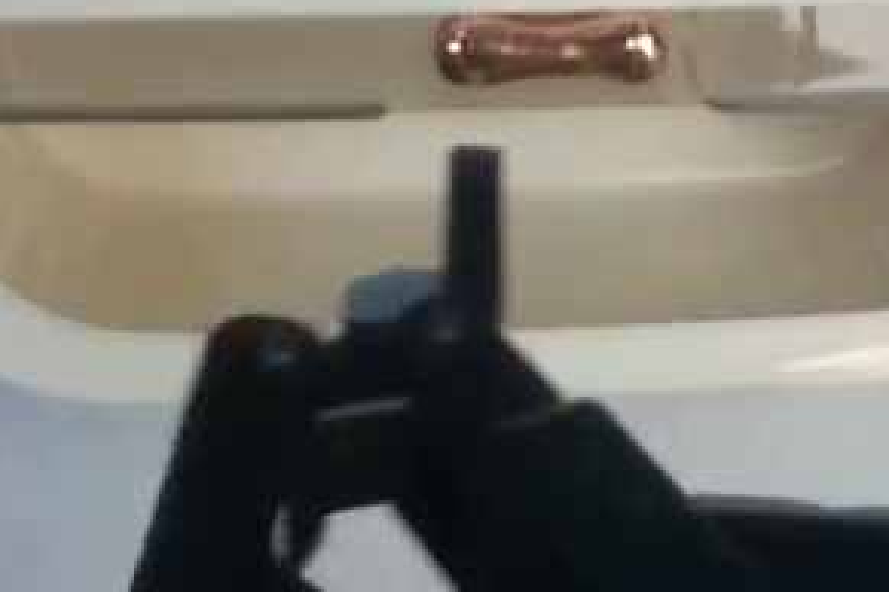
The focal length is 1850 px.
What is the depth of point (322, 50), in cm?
35.1
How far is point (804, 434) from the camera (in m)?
0.669
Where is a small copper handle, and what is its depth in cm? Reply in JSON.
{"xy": [487, 50], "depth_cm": 34.9}
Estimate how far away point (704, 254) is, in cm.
61.6
